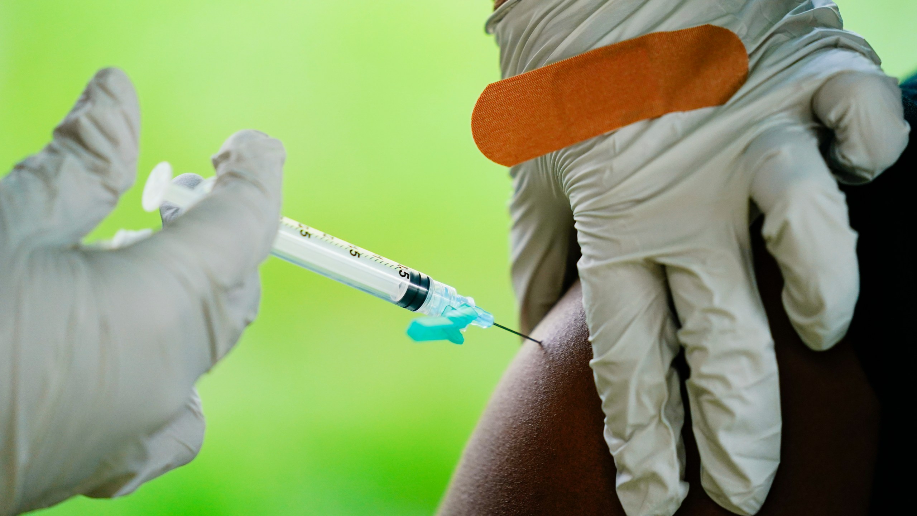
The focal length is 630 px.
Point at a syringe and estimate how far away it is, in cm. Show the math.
Location: (335, 258)
Edge pixels: (148, 181), (536, 340)
Size in pixels = sqrt((536 - 148)^2 + (340 - 181)^2) = 419 px
True size: about 11.4 cm
Depth = focal length * true size / size in pixels = 630 * 11.4 / 419 = 17.1 cm
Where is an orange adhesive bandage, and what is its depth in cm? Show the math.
Location: (606, 91)
Edge pixels: (471, 132), (747, 52)
Size in pixels = sqrt((747 - 471)^2 + (132 - 52)^2) = 287 px
True size: about 7.5 cm
Depth = focal length * true size / size in pixels = 630 * 7.5 / 287 = 16.5 cm
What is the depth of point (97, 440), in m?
0.12
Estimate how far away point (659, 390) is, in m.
0.15
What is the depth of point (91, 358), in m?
0.12
